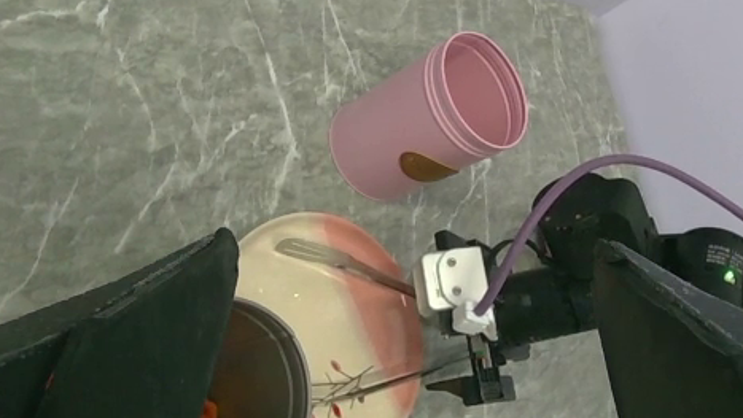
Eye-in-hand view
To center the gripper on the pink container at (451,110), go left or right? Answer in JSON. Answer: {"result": "right"}
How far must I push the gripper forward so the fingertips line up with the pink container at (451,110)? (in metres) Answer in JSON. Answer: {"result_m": 0.268}
